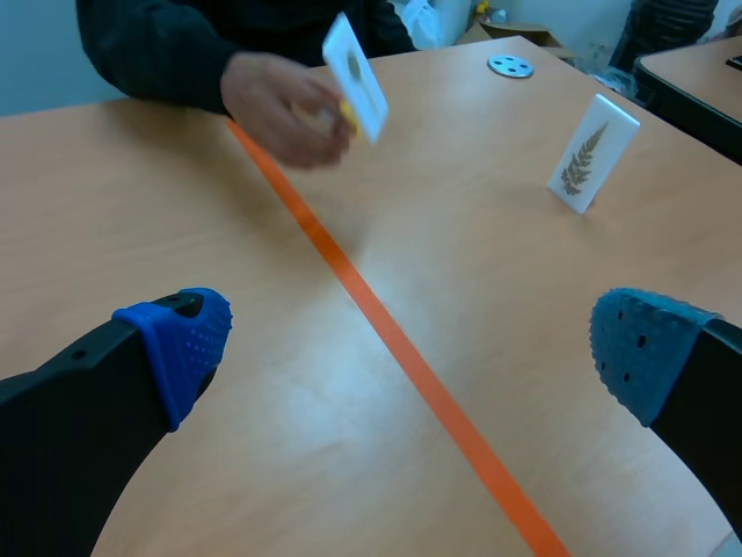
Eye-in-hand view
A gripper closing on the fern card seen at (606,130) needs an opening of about 5.2 centimeters.
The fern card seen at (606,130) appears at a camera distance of 45.6 centimeters.
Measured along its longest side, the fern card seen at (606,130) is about 10.8 centimeters.
